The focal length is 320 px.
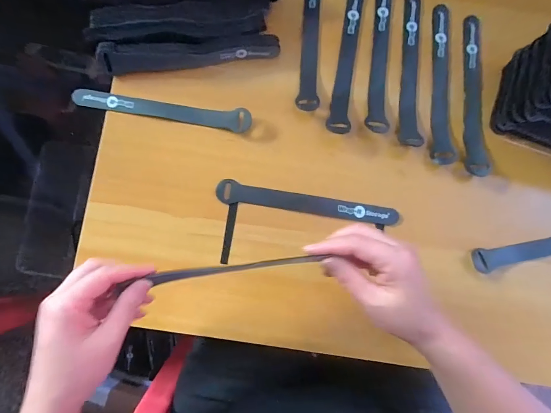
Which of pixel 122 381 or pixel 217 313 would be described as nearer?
pixel 217 313

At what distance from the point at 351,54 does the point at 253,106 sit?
0.137m

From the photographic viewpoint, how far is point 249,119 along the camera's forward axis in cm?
35.9

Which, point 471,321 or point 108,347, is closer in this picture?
point 108,347

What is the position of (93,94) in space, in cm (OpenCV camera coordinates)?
(-20.8, -12.7, 35.9)

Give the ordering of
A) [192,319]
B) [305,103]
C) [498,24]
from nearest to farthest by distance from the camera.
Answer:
[192,319] < [305,103] < [498,24]

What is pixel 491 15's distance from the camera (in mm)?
480

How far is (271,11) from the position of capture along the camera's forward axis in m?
0.400

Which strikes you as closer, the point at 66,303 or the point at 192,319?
the point at 66,303

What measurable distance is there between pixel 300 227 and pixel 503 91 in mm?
285

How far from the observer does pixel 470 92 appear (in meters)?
0.404

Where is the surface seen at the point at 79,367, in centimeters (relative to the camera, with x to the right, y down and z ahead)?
(-14.1, 11.6, 21.8)

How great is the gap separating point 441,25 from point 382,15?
0.241 feet

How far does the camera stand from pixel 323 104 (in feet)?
1.243

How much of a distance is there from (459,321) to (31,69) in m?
0.924

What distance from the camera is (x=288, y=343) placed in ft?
1.090

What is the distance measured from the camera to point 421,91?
39.7 centimetres

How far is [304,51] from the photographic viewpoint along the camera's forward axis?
0.395 m

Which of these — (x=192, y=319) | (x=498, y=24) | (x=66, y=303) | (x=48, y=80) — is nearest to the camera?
(x=66, y=303)

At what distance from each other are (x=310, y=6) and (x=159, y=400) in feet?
1.689

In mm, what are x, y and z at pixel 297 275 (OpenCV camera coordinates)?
(23, 75, 341)

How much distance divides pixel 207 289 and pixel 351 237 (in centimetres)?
15.9

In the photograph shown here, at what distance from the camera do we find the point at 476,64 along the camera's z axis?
410 mm
